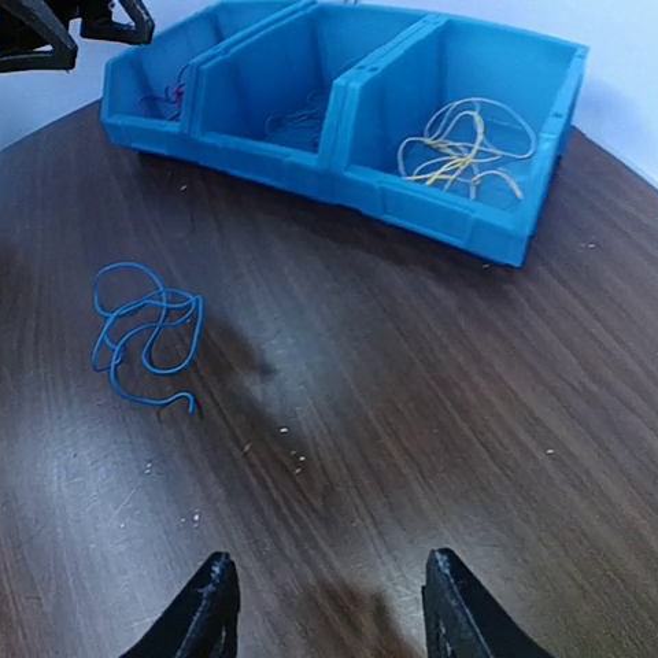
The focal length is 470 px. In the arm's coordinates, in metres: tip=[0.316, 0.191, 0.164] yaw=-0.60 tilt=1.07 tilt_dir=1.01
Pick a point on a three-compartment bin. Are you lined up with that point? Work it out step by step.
Three-compartment bin: pixel (425, 122)
Spot straight below the gripper: (356, 608)
Error right in the image ≈ 0.093 m
Error up in the image ≈ 0.414 m
Image right, in the arm's axes = (cos(yaw), sin(yaw)) = (cos(-0.60), sin(-0.60)) = (0.825, -0.565)
Image up, in the arm's axes = (-sin(yaw), cos(yaw)) = (0.565, 0.825)
Move = error right × image right + error up × image up = 0.093 × (0.825, -0.565) + 0.414 × (0.565, 0.825) = (0.311, 0.289) m
Target = tip + move = (0.316, 0.191) + (0.311, 0.289) = (0.627, 0.480) m
Length of the move = √(0.311² + 0.289²) = 0.425 m
Lined up (within 0.02 m)? 0.425 ≥ 0.02, so no
